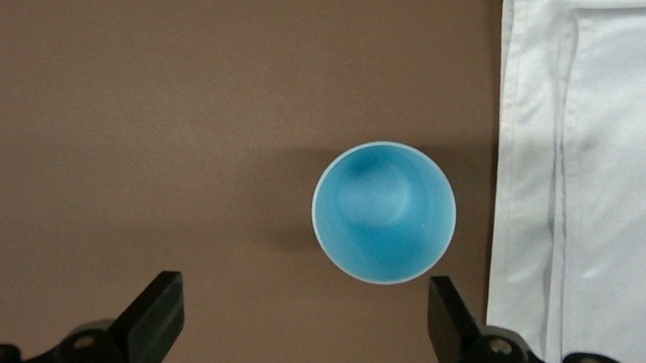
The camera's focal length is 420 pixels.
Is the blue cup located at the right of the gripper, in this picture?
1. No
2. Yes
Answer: 2
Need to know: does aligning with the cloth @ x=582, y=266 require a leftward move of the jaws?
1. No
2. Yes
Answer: 1
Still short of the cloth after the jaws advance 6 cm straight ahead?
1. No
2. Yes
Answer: 2
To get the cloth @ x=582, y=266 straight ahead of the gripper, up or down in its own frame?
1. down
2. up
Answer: 1
